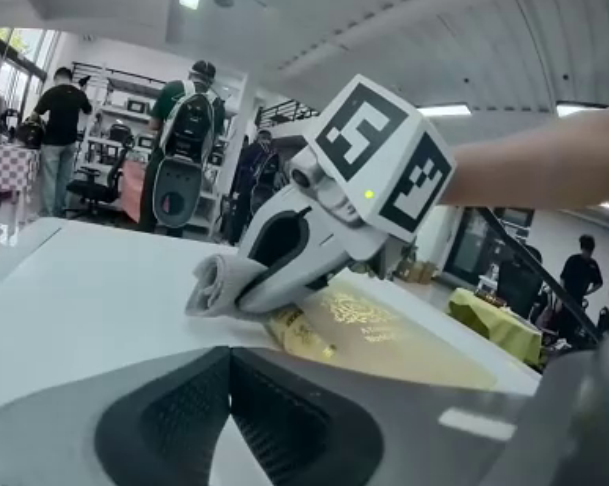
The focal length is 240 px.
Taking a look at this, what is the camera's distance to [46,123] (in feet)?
4.143

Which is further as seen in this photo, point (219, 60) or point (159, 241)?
point (219, 60)

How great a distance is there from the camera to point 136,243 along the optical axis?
1.045ft

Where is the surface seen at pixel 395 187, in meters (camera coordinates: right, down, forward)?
(0.054, -0.031, 0.141)

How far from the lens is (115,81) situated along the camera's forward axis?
206.8cm

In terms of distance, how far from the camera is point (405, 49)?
235.8cm

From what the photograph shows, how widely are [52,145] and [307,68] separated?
354.4 cm

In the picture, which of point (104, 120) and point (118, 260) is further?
point (104, 120)

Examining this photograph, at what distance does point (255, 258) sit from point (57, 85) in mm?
2877

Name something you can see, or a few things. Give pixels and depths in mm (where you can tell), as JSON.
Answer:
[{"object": "cloth", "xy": [216, 280], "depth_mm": 173}, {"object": "book", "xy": [387, 327]}]

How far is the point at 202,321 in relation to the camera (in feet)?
0.732

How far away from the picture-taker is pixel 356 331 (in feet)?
0.736

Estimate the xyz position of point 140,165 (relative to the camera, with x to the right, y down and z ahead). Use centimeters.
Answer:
(-181.1, -89.7, 216.9)

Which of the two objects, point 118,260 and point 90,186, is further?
point 90,186

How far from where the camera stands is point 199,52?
2871 mm

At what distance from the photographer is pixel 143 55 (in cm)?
452.9

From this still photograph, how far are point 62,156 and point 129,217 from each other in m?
1.171

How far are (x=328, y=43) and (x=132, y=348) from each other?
360.3cm
